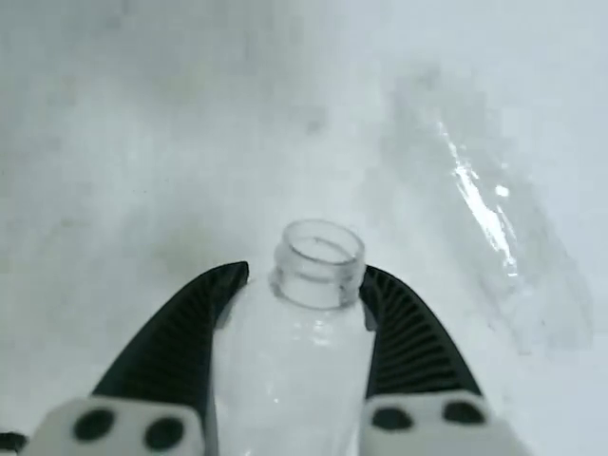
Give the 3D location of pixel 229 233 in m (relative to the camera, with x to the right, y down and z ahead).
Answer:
(-0.036, 0.002, 0.185)

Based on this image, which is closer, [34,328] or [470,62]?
[470,62]

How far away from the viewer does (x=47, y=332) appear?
0.206 metres

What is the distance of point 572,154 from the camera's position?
0.170 m

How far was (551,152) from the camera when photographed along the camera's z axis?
169 millimetres

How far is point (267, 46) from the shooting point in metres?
0.154

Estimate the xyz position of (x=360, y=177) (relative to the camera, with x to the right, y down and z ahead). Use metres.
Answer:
(0.019, -0.021, 0.174)

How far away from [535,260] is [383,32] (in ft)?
0.383

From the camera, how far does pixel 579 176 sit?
0.173 metres

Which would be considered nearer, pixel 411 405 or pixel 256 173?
pixel 411 405

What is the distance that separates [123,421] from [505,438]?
6.4cm

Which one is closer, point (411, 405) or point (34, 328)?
point (411, 405)

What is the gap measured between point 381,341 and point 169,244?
119 millimetres

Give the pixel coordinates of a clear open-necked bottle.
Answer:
[296, 365]

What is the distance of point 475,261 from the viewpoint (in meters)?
0.190

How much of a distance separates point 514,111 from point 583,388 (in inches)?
5.93

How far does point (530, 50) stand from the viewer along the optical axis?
15.4 centimetres

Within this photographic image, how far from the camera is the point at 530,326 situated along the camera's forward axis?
204mm
